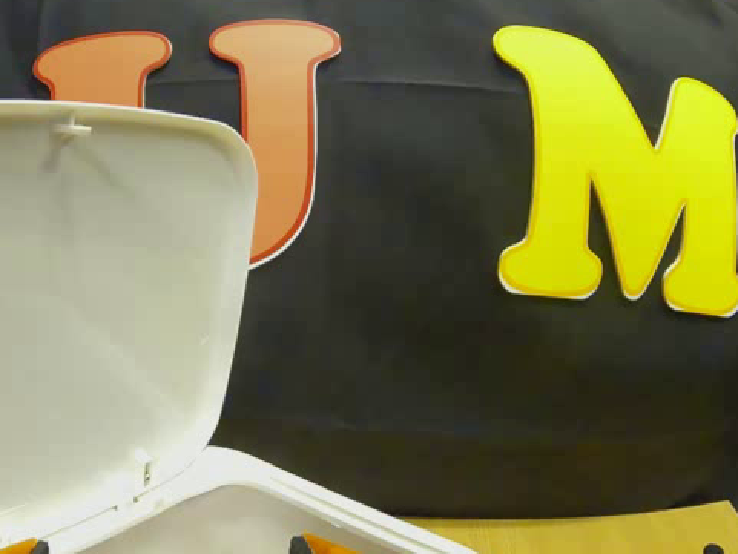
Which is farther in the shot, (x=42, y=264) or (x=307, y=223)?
(x=307, y=223)

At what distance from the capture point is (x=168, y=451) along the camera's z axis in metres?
0.20

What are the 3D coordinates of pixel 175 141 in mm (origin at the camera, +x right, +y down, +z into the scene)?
(-65, -58, 163)

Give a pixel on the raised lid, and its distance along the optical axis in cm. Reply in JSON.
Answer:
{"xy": [2, 316], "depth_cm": 11.5}

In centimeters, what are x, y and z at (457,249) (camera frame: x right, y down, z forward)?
(8.3, -3.0, 45.0)

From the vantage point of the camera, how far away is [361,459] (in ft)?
1.60

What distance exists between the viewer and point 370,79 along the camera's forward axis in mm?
424

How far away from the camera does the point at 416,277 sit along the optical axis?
1.478 ft

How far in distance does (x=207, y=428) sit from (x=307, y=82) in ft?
1.15

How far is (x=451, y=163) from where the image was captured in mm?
438

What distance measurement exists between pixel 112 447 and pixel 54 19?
51.3 cm

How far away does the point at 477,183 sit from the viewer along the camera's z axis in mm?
442

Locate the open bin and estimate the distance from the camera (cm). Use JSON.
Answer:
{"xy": [276, 504], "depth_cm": 21.4}

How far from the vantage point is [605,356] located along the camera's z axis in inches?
19.06

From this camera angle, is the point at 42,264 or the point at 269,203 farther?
the point at 269,203

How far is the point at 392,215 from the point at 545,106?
0.668ft

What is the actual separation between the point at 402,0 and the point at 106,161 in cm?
41.5

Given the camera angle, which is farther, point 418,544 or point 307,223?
point 307,223

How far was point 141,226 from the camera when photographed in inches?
6.29
